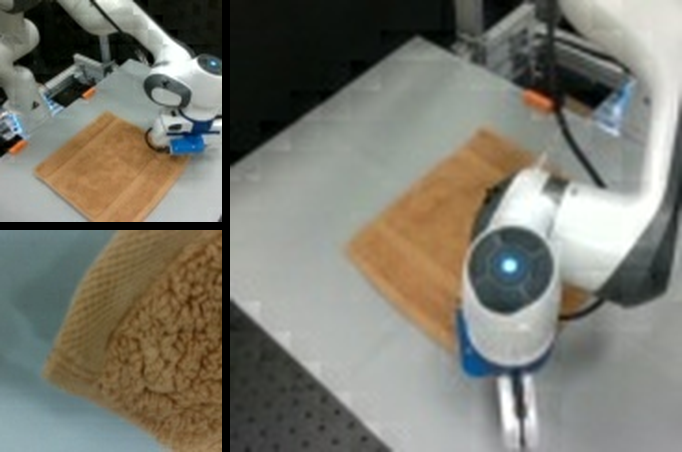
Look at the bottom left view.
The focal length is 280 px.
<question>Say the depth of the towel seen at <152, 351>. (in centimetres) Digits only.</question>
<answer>6.5</answer>
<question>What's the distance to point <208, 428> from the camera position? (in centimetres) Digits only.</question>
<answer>7.6</answer>
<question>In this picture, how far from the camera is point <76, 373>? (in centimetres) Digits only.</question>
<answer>6.1</answer>
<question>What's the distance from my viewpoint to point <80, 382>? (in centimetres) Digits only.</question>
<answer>6.3</answer>
